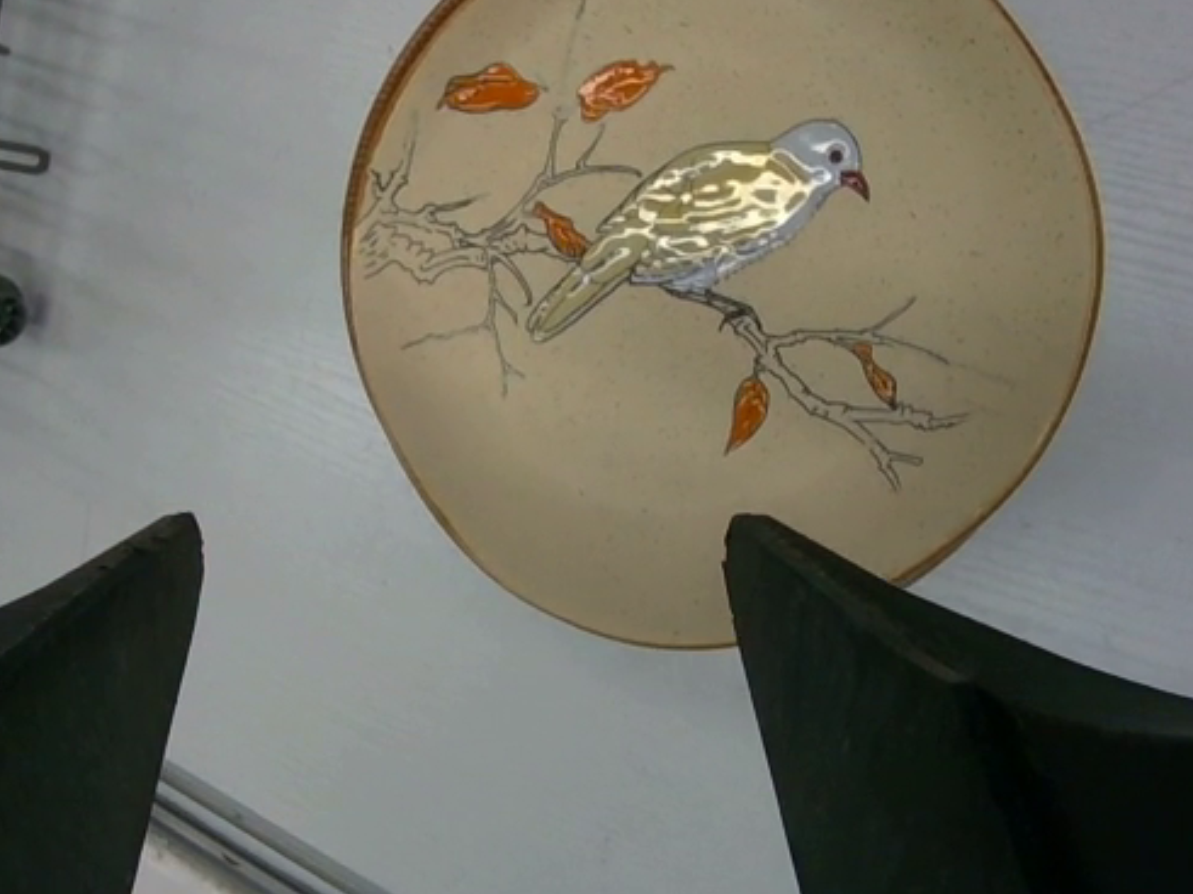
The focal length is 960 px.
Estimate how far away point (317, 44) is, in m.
0.362
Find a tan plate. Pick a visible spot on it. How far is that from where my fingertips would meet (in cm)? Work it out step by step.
Where the fingertips would meet: pixel (458, 540), depth ≈ 14.9 cm
Tan plate: pixel (727, 214), depth ≈ 25.4 cm
Ahead = object depth - fingertip depth = 25.4 - 14.9 = 10.5 cm
Right of the fingertips ≈ 7.0 cm
Down from the fingertips ≈ -7.0 cm
Straight-line distance = sqrt(ahead^2 + right^2 + down^2) = sqrt(10.5^2 + 7.0^2 + (-7.0)^2) = 14.4 cm
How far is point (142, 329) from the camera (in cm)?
41.6
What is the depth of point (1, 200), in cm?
44.7
